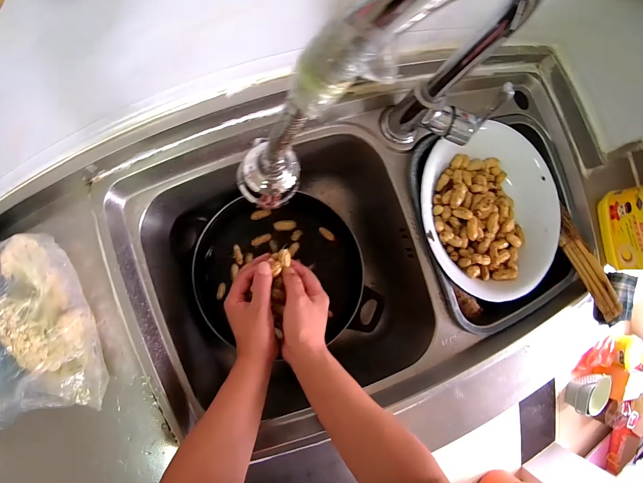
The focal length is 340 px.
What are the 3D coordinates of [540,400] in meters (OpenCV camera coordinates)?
(1.083, 0.761, 1.261)

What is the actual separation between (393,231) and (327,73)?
1.269 feet

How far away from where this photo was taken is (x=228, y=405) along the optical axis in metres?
0.336

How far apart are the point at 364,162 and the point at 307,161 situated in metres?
0.116

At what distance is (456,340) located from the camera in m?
0.450

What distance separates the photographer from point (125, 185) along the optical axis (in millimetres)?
375

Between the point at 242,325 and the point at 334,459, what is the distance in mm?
241

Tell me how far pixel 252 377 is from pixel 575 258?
541 millimetres

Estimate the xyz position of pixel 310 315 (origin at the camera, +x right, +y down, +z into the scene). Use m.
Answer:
(-0.012, 0.087, 0.391)

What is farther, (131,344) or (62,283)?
(131,344)

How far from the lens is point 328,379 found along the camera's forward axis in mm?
359

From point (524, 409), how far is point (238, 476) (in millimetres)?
1506

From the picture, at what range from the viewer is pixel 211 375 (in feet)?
1.567

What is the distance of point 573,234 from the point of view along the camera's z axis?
1.523 ft

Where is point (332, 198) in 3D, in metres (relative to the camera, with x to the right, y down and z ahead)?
(0.019, -0.077, 0.602)

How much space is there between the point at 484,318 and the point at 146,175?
538 millimetres

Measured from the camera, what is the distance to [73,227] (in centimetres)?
36.8

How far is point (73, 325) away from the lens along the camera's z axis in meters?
0.303

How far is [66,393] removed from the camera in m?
0.255
